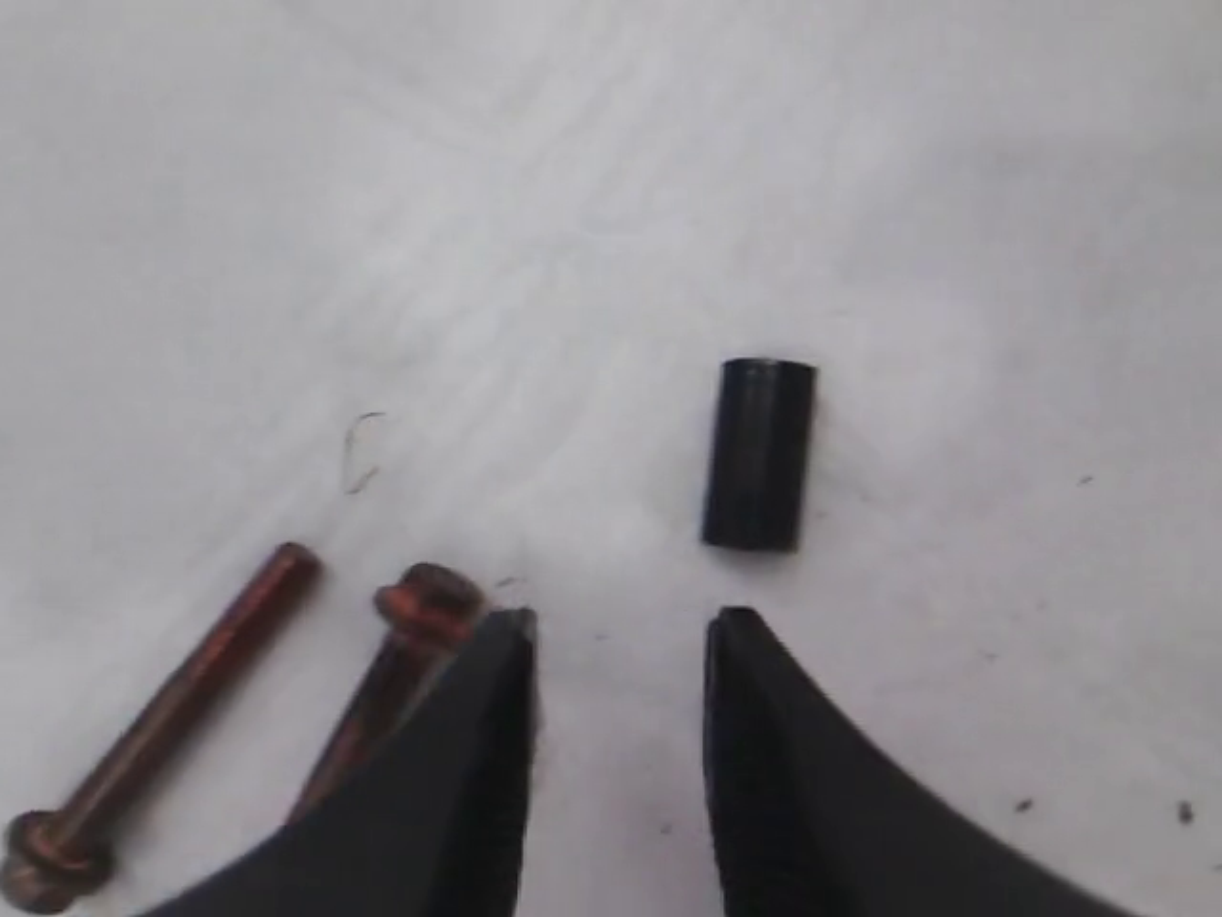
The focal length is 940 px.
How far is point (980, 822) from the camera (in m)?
0.173
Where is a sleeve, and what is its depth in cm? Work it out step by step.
Location: (758, 455)
Edges: (748, 550), (769, 360)
Size in pixels = √((769 - 748)² + (550 - 360)²) = 191 px
Actual size ≈ 3.4 cm
Distance from the camera = focal length · actual size / size in pixels = 940 · 3.4 / 191 = 16.7 cm
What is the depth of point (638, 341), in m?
0.178
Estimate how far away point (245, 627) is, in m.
0.170
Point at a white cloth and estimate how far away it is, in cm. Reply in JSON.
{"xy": [860, 190], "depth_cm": 17.7}
